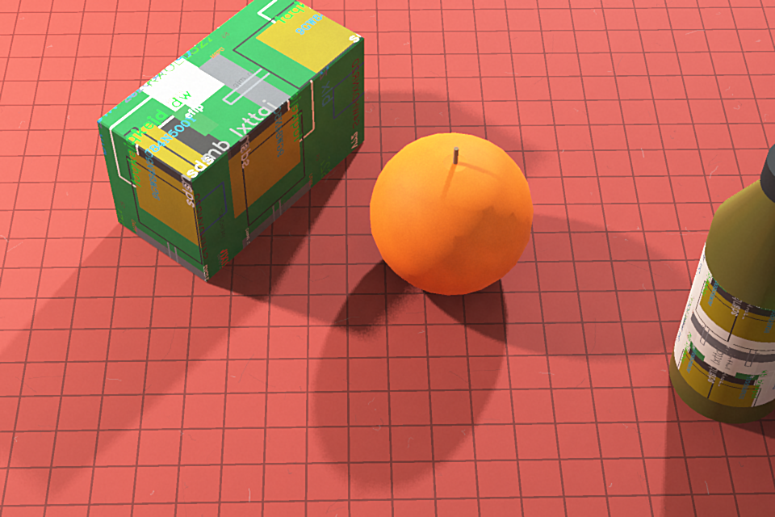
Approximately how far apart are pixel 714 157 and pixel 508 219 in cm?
17.2

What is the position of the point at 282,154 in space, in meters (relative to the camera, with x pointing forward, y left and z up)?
(0.722, 0.055, 0.054)

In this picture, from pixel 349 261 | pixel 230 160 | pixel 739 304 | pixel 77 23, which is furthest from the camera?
pixel 77 23

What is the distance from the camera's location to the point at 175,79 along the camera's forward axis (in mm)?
708

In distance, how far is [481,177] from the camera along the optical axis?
675mm

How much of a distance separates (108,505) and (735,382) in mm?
298

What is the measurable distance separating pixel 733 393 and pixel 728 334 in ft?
0.142

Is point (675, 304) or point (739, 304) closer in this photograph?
point (739, 304)

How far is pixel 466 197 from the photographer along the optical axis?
669mm

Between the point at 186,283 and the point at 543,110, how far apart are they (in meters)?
0.235

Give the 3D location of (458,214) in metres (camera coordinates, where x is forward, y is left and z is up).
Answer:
(0.667, -0.034, 0.021)

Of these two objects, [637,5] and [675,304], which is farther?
[637,5]

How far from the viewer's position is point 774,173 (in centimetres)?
57.0

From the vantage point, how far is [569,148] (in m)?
0.790

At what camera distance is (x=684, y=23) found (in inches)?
33.76

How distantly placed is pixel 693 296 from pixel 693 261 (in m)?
0.100

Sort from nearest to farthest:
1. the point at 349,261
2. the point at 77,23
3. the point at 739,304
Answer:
the point at 739,304, the point at 349,261, the point at 77,23

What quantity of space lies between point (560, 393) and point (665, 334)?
6.7 cm

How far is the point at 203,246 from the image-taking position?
2.311 feet

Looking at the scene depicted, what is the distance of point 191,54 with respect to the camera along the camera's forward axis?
2.360 feet

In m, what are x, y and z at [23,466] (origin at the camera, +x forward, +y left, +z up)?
(0.657, 0.172, -0.098)

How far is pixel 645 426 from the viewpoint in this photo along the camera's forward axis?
2.215 ft
